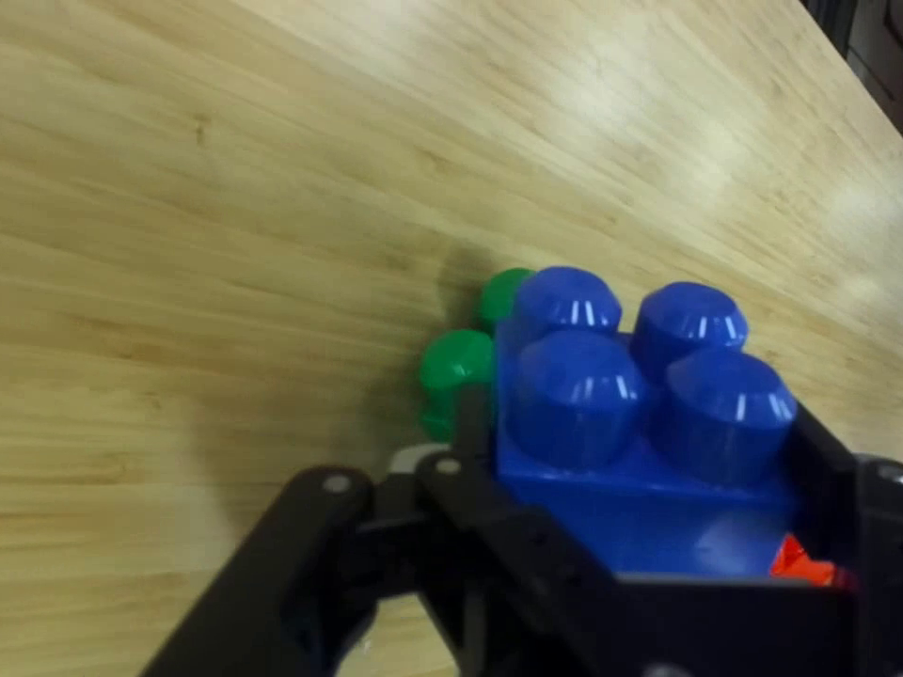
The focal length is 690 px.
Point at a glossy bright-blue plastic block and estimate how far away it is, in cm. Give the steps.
Pixel: (645, 415)
Edge pixels: (498, 422), (792, 422)
Size in pixels = 792 − 498 = 294 px
Actual size ≈ 6.0 cm
Distance from the camera = focal length × actual size ÷ size in pixels = 690 × 6.0 ÷ 294 = 14.1 cm
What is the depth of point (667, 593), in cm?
9.3
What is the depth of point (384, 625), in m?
0.234
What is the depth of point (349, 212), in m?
0.203
